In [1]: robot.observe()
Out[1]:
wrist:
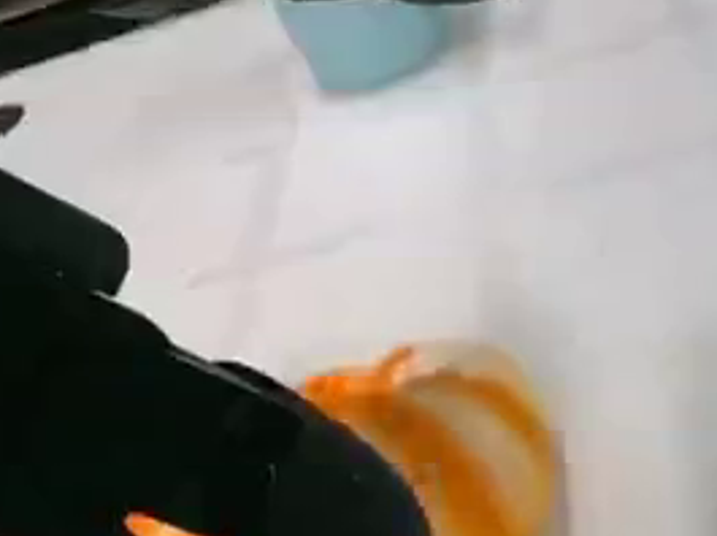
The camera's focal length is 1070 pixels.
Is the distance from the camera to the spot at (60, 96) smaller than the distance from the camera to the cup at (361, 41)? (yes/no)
No
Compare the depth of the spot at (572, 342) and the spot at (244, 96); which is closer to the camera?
The spot at (572, 342)
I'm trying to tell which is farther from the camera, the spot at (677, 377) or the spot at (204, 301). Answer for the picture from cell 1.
The spot at (204, 301)
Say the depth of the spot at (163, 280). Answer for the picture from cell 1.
41.0 cm
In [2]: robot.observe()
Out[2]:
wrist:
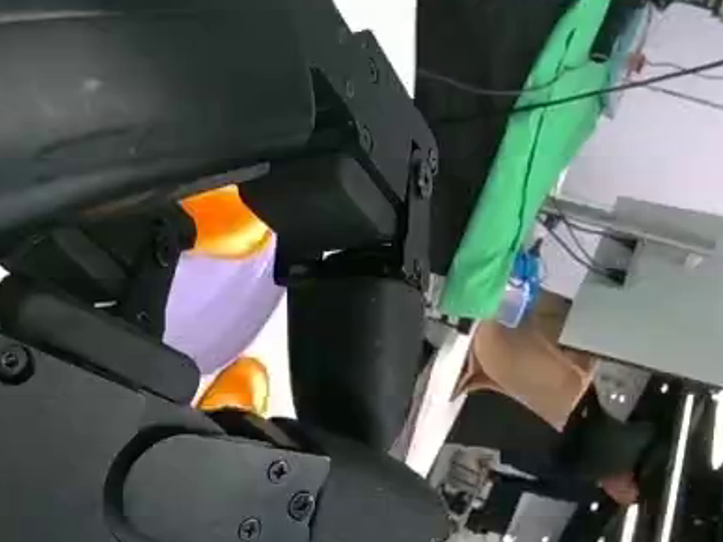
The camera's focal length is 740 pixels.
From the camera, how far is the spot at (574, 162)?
227.6 cm
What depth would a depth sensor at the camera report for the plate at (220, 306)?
44.2 cm
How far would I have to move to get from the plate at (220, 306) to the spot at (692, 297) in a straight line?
120.7 cm
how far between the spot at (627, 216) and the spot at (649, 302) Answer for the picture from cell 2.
23.4 cm
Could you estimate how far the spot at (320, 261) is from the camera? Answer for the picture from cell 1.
38.3 cm
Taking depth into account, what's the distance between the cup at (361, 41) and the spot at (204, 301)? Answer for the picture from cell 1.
14.9 cm
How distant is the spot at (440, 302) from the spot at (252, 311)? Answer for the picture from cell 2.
61.4 cm
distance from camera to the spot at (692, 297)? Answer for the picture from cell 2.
141.7 cm
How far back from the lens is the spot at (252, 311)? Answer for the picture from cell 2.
45.7 cm
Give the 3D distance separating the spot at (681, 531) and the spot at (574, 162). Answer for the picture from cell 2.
347.4 cm
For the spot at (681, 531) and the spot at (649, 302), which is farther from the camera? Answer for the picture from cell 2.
The spot at (681, 531)
